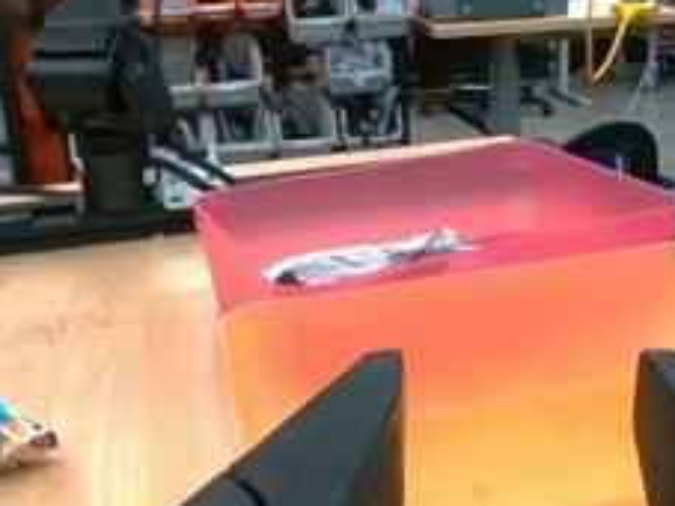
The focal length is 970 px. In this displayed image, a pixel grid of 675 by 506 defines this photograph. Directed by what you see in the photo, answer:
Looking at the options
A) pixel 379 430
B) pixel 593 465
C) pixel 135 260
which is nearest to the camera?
pixel 379 430

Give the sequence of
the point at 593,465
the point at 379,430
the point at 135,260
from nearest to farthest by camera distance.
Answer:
the point at 379,430 → the point at 593,465 → the point at 135,260

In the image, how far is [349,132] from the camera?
7.944ft

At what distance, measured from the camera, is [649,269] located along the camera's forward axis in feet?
1.581

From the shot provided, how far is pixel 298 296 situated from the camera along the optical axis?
18.62 inches

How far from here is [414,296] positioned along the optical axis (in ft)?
1.525

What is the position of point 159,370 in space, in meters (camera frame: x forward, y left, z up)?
(0.546, 0.096, -0.064)

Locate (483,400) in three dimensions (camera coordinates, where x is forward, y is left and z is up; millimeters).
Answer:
(481, -74, -73)

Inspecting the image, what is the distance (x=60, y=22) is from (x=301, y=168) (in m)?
0.240

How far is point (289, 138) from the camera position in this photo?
7.951 ft

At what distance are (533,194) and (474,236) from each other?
0.174 feet

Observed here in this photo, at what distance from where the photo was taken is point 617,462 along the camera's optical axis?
1.379 ft

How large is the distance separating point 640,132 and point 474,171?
20.9 cm

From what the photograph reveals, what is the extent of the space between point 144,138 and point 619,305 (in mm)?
407

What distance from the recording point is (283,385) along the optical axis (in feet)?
1.514

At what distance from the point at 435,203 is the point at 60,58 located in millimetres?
287

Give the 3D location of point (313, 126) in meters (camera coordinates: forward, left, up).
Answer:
(2.431, 0.053, 0.318)

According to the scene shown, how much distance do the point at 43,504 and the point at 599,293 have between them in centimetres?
27.7

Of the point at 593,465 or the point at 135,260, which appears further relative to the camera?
the point at 135,260

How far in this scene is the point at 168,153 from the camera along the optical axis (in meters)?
0.773

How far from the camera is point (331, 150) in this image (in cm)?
239.2
